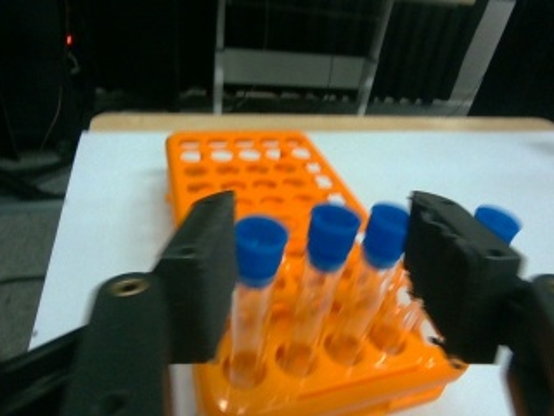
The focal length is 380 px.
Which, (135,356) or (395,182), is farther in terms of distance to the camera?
(395,182)

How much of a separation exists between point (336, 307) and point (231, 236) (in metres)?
0.112

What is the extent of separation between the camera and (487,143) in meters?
0.526

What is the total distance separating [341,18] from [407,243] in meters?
2.160

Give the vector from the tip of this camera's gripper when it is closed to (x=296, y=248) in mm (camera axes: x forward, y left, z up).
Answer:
(107, 1, -16)

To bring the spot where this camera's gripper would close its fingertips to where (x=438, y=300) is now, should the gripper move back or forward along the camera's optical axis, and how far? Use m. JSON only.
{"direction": "back", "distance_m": 0.031}

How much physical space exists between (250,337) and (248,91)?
2242mm

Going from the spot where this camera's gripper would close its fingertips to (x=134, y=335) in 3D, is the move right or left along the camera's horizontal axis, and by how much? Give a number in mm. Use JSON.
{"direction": "left", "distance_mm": 35}

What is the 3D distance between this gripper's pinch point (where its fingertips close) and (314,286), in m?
0.026

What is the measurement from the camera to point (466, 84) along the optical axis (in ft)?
8.590

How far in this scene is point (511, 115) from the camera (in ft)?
4.469

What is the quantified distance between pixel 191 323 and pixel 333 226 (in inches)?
2.26

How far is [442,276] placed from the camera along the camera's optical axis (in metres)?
0.081

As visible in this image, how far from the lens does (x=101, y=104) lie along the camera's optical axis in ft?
6.179

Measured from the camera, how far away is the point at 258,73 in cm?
179.6

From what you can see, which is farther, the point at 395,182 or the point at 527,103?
the point at 527,103

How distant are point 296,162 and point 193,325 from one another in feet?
0.782

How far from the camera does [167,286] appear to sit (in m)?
0.073

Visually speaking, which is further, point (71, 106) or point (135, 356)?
point (71, 106)

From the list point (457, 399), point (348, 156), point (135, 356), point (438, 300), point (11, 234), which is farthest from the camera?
point (11, 234)

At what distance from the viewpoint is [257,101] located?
2226 millimetres

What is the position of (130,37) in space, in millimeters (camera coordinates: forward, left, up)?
(1625, 627, 732)

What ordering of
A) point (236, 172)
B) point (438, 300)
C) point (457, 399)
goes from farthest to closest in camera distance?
point (236, 172)
point (457, 399)
point (438, 300)

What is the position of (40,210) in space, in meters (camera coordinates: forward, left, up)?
(1.248, 0.774, -0.009)

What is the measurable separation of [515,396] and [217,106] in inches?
70.54

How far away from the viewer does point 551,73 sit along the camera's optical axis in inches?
47.56

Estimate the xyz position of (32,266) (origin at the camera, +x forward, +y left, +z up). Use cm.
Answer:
(106.3, 68.4, -16.2)
